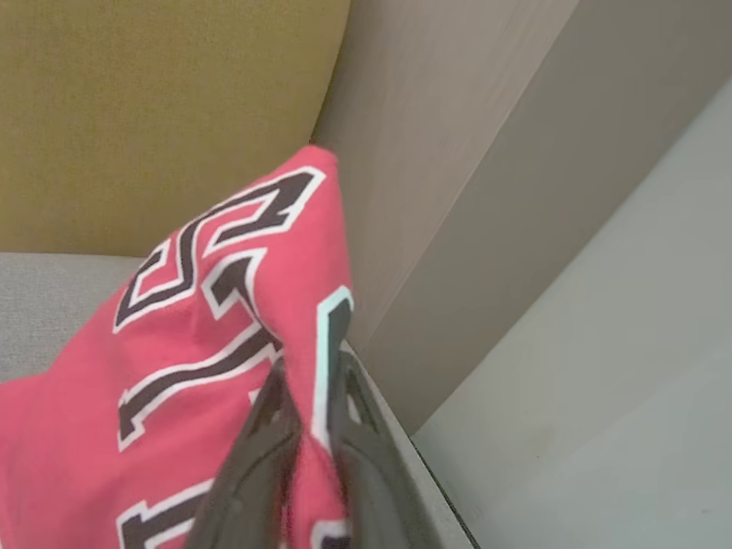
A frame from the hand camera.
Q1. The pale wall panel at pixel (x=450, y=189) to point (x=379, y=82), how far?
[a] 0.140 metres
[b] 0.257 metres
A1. a

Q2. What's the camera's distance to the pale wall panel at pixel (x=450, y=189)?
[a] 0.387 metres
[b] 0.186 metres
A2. a

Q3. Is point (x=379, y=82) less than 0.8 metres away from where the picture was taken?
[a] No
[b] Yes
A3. b

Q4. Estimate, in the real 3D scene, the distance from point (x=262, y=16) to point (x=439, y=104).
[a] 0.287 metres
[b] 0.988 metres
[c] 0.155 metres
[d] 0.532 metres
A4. c

